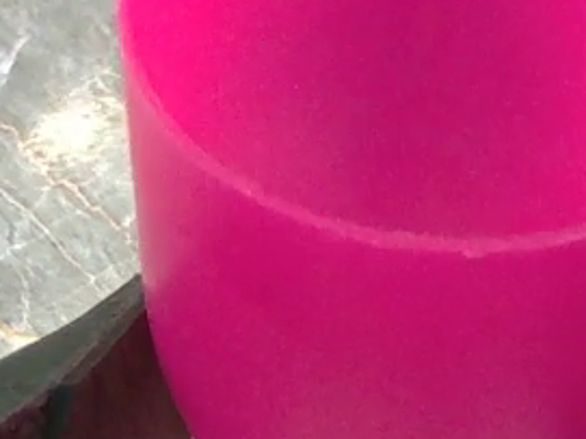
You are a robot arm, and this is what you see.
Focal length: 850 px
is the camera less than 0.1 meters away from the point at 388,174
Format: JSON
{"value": false}

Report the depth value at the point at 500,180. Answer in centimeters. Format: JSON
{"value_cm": 14}

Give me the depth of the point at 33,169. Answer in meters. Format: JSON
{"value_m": 0.18}

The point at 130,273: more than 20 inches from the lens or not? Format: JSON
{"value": false}

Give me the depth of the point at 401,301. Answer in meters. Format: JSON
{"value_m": 0.08}

